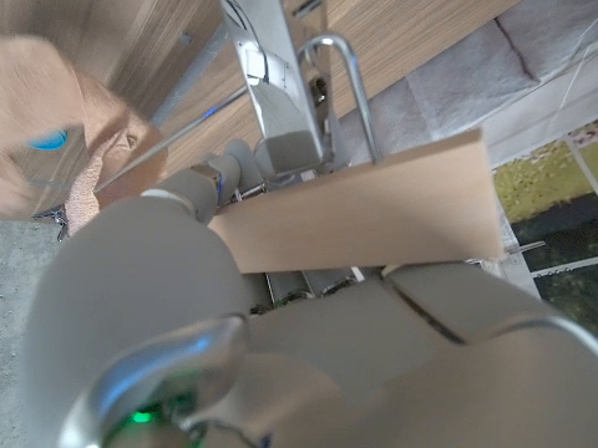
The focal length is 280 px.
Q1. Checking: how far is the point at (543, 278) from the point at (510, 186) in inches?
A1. 4.1 in.

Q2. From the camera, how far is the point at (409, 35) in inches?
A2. 15.5 in.

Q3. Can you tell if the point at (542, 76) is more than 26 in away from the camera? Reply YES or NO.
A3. NO.

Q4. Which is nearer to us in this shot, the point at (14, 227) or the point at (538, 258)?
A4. The point at (538, 258).

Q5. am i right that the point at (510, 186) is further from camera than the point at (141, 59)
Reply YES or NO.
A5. YES.

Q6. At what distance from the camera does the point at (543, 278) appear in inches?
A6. 13.2 in.

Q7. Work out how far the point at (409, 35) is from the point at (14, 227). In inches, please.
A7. 34.3 in.

